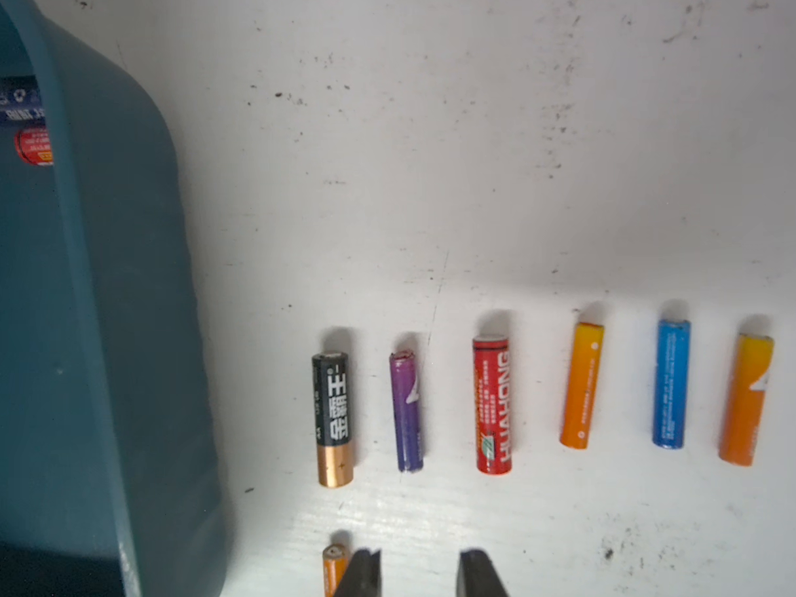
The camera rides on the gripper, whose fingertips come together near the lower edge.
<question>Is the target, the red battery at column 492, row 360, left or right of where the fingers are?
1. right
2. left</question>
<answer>1. right</answer>
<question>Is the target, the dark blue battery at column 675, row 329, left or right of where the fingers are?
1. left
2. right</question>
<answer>2. right</answer>
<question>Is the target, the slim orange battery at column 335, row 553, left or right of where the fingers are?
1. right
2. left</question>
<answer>2. left</answer>
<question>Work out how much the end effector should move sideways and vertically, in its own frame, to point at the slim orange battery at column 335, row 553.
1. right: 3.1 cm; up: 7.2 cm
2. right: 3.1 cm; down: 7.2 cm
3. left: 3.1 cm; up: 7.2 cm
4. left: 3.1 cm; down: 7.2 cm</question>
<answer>4. left: 3.1 cm; down: 7.2 cm</answer>
